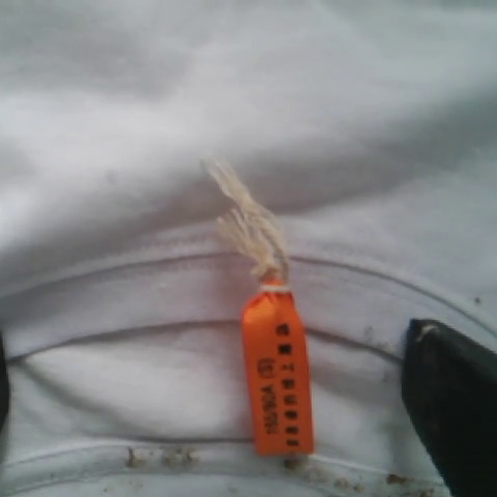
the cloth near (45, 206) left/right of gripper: Left.
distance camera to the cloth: 0.115 meters.
